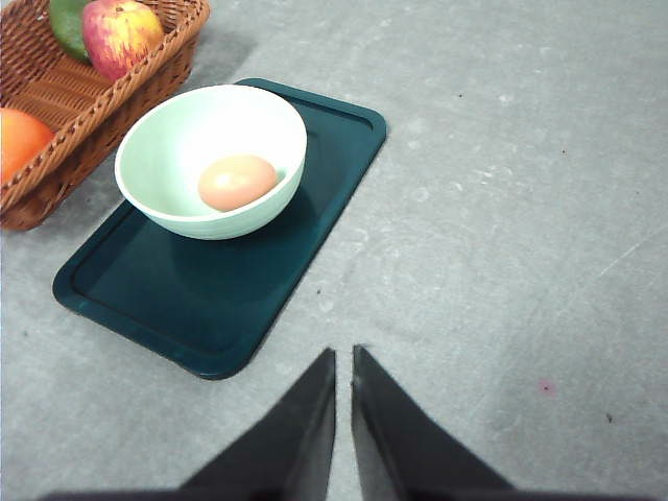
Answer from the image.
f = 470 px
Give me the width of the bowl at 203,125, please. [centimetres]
About 13 centimetres.
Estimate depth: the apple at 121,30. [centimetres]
About 40 centimetres.
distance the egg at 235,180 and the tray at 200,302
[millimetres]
About 91 millimetres.
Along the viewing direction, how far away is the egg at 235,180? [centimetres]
About 35 centimetres.
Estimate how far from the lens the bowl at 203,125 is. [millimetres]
About 372 millimetres.
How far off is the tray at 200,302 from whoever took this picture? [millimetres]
About 333 millimetres.
